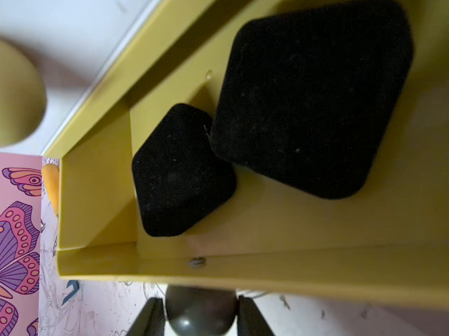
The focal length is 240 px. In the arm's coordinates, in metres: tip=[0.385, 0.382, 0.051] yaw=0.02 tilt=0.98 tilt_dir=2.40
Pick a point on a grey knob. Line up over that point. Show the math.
Grey knob: pixel (199, 324)
Spot straight below the gripper: (201, 312)
Offset right in the image ≈ 0.008 m
Offset up in the image ≈ 0.000 m
Image right, in the arm's axes = (cos(yaw), sin(yaw)) = (cos(0.02), sin(0.02)) = (1.000, 0.020)
Image up, in the arm's axes = (-sin(yaw), cos(yaw)) = (-0.020, 1.000)
Move = offset right × image right + offset up × image up = 0.008 × (1.000, 0.020) + 0.000 × (-0.020, 1.000) = (0.008, 0.000) m
Goal = tip + move = (0.385, 0.382) + (0.008, 0.000) = (0.393, 0.382) m
Length of the move = √(0.008² + 0.000²) = 0.008 m
Lined up before moving (within 0.02 m)? 0.008 < 0.02, so yes
